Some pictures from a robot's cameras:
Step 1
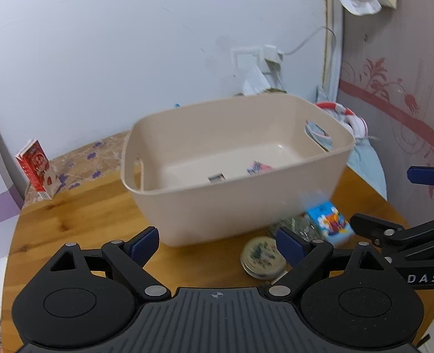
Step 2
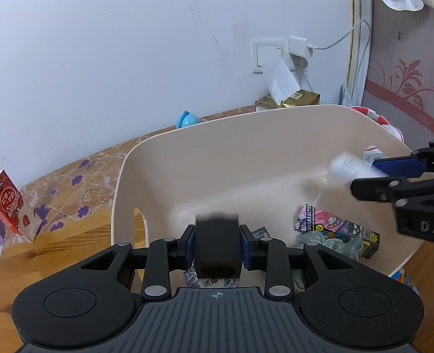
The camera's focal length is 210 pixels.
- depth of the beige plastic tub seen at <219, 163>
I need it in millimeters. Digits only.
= 261
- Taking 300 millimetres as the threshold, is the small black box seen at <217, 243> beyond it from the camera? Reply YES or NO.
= NO.
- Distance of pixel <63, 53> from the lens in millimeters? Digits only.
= 285
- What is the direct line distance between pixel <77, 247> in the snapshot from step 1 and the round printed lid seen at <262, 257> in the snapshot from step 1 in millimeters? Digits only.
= 205
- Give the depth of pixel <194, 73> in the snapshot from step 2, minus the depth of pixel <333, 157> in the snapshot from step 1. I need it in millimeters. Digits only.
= 215
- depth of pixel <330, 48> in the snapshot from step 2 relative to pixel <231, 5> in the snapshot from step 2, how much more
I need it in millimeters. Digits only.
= 144
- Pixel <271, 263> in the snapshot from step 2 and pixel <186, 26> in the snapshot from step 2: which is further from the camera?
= pixel <186, 26> in the snapshot from step 2
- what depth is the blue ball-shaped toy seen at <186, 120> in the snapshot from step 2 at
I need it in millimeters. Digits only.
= 363
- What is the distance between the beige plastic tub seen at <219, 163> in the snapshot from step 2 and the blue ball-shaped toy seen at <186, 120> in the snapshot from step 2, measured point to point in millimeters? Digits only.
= 144
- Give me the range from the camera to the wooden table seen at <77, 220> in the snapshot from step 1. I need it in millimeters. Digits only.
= 324
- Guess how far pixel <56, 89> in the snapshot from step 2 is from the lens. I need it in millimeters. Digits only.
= 323
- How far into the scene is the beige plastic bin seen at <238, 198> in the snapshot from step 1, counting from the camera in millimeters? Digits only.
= 215
